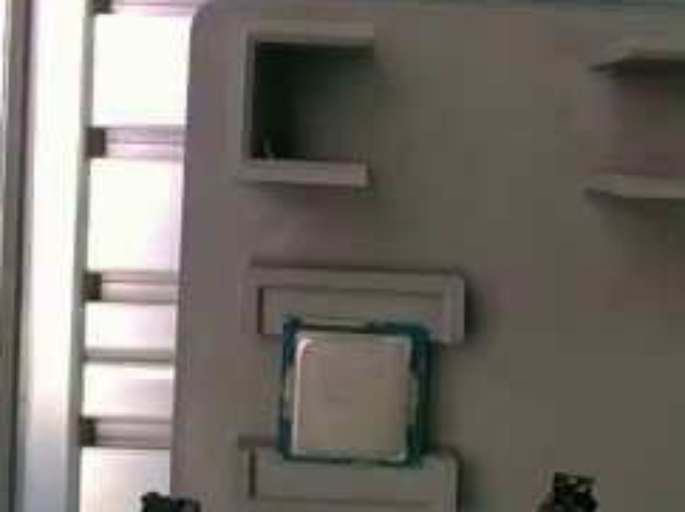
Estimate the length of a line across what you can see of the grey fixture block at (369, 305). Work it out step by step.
Actual span ≈ 5.6 cm
Opposite edges: (243, 299), (461, 310)
Span in the image = √((461 − 243)² + (310 − 299)²) = 218 px
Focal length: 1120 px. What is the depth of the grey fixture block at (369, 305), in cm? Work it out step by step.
Depth = focal length × actual span ÷ span in the image = 1120 × 5.6 ÷ 218 = 28.8 cm
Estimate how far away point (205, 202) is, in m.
0.304
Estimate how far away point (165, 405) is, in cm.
30.8
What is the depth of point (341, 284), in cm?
29.0
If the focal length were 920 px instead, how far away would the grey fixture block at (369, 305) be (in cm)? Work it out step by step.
Depth = focal length × actual span ÷ span in the image = 920 × 5.6 ÷ 218 = 23.6 cm
